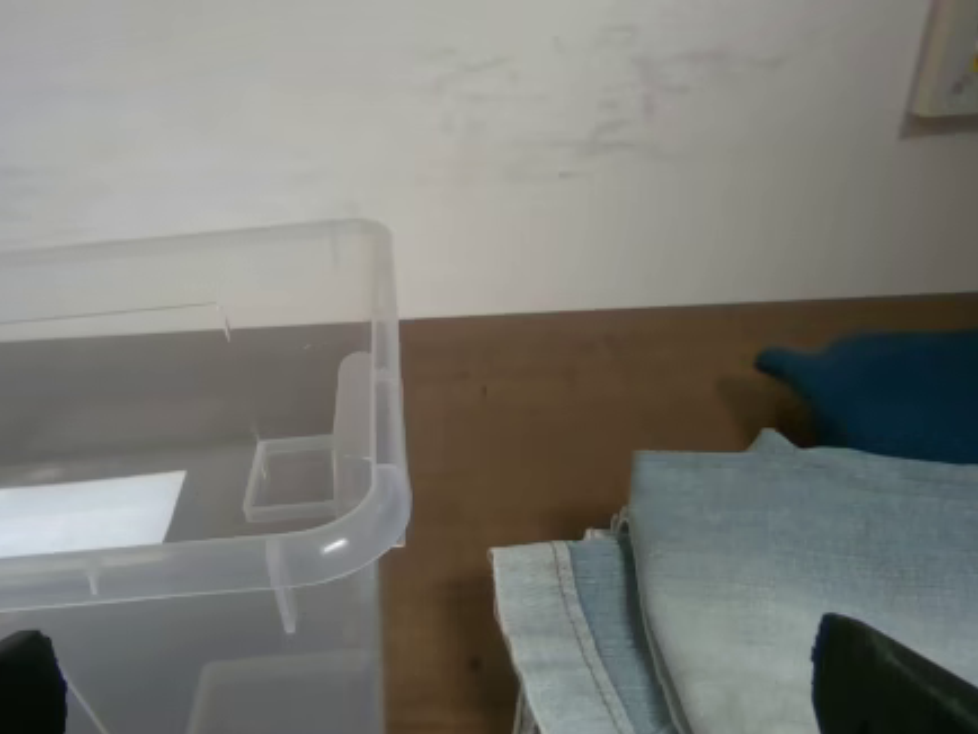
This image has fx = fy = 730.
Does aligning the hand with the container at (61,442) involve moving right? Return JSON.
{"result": false}
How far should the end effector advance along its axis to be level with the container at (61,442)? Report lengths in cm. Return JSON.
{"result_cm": 33.8}
